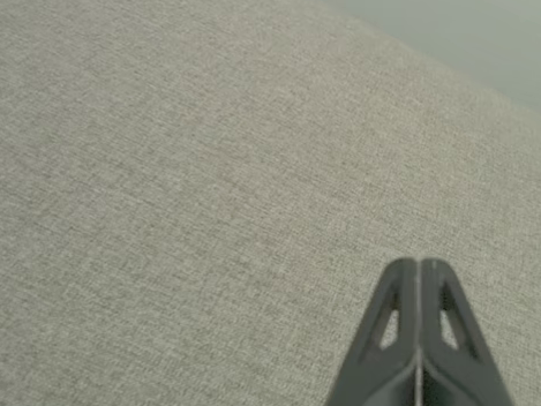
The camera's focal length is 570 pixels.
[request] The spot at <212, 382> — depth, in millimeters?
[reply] 182 mm
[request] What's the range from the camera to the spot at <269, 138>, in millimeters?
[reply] 273 mm
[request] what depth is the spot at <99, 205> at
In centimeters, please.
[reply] 22.2 cm
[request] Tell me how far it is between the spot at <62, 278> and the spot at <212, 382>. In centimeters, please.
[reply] 6.0 cm
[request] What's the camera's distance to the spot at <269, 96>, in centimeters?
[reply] 30.0 cm
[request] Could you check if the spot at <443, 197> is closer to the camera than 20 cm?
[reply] no
